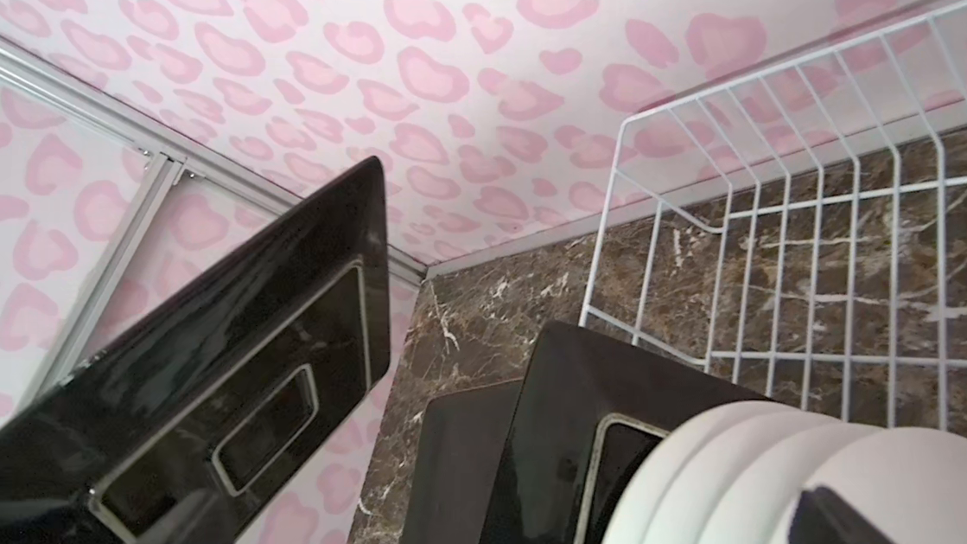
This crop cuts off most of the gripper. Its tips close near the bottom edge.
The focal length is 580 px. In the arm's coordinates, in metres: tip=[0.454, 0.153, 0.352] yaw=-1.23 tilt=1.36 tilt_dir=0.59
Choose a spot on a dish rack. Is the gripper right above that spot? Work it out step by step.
Dish rack: at (904, 230)
Going straight down, the gripper lands: below the image
Error right in the image ≈ 0.033 m
Error up in the image ≈ 0.237 m
Image right, in the arm's axes = (cos(yaw), sin(yaw)) = (cos(-1.23), sin(-1.23)) = (0.334, -0.942)
Image up, in the arm's axes = (-sin(yaw), cos(yaw)) = (0.942, 0.334)
Move = error right × image right + error up × image up = 0.033 × (0.334, -0.942) + 0.237 × (0.942, 0.334) = (0.234, 0.048) m
Goal = tip + move = (0.454, 0.153) + (0.234, 0.048) = (0.688, 0.201) m
Length of the move = √(0.234² + 0.048²) = 0.239 m
Lined up (within 0.02 m)? 0.239 ≥ 0.02, so no
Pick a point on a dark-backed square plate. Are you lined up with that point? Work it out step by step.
Dark-backed square plate: at (605, 396)
Going straight down, the gripper lands: below the image
Error right in the image ≈ -0.093 m
Error up in the image ≈ 0.104 m
Image right, in the arm's axes = (cos(yaw), sin(yaw)) = (cos(-1.23), sin(-1.23)) = (0.334, -0.942)
Image up, in the arm's axes = (-sin(yaw), cos(yaw)) = (0.942, 0.334)
Move = error right × image right + error up × image up = -0.093 × (0.334, -0.942) + 0.104 × (0.942, 0.334) = (0.067, 0.122) m
Goal = tip + move = (0.454, 0.153) + (0.067, 0.122) = (0.521, 0.275) m
Length of the move = √(0.067² + 0.122²) = 0.139 m
Lined up (within 0.02 m)? 0.139 ≥ 0.02, so no
